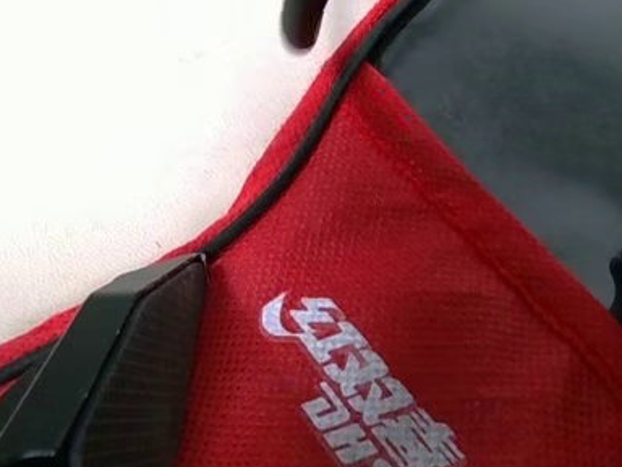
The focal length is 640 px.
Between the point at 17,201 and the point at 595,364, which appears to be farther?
the point at 17,201

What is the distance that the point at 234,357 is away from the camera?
9.7cm

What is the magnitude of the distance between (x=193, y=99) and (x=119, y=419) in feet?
0.29

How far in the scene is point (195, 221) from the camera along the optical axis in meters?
0.13

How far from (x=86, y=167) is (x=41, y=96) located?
25mm

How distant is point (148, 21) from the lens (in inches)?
6.14

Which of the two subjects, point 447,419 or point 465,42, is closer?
point 447,419

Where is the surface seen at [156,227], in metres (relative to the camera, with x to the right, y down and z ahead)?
(-0.030, -0.001, 0.128)

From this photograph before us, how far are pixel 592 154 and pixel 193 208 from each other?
0.08 meters

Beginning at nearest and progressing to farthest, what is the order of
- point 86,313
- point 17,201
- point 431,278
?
point 86,313, point 431,278, point 17,201

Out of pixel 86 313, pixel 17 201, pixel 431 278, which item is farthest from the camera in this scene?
pixel 17 201

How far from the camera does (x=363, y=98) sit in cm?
11.4

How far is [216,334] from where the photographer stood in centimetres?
10.0

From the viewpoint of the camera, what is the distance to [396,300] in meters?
0.10

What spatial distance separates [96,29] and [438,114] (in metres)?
0.09

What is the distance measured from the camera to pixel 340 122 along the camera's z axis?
0.12 m

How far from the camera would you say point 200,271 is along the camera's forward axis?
10.1cm

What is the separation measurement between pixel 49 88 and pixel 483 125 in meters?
0.10

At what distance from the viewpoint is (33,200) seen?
0.13m

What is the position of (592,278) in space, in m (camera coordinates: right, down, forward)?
(0.048, 0.008, 0.106)

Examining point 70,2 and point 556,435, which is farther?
point 70,2

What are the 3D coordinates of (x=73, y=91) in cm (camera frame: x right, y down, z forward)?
(-5.4, -3.2, 14.7)

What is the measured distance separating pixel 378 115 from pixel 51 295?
6.9cm
